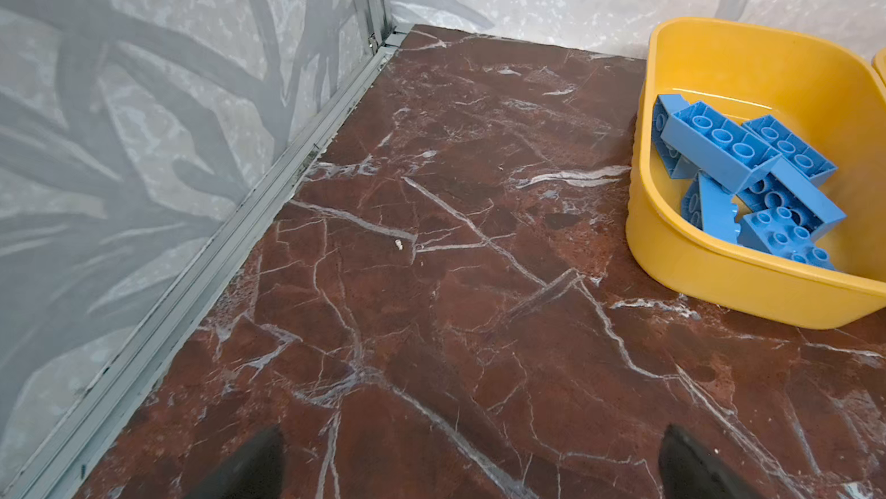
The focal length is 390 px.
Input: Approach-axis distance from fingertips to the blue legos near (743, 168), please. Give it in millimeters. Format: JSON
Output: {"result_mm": 164}
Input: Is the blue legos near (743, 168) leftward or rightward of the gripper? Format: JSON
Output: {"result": "right"}
